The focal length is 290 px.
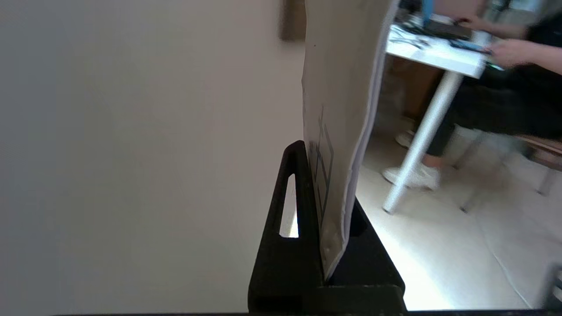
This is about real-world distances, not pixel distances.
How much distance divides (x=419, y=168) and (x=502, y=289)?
0.621m

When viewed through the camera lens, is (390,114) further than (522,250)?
Yes

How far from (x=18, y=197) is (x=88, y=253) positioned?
9.7 centimetres

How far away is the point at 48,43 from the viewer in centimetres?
18.6

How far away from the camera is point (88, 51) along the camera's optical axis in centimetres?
20.3

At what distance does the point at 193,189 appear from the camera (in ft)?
1.150

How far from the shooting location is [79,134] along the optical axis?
0.228m

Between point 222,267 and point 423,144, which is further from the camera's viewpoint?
point 423,144

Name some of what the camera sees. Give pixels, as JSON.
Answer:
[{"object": "sign", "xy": [337, 131]}]

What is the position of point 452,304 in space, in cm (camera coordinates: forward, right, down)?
(104.6, 63.6, 51.6)

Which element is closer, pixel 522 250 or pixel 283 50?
pixel 283 50

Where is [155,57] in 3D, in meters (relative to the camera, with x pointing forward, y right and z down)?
(0.238, -0.103, -0.089)

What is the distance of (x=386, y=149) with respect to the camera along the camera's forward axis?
5.778 feet

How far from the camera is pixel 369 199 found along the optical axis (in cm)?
140.2

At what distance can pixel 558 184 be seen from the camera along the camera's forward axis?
1720 millimetres

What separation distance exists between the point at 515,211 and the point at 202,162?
177.1 cm

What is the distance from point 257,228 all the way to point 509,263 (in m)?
1.292

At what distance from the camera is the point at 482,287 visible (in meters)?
1.114
